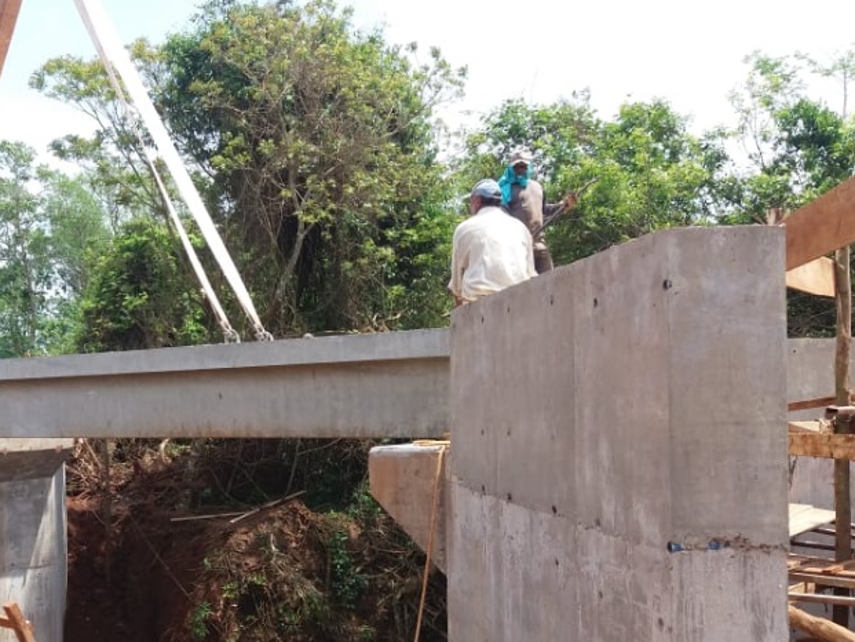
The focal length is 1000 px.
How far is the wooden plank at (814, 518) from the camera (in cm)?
710.9
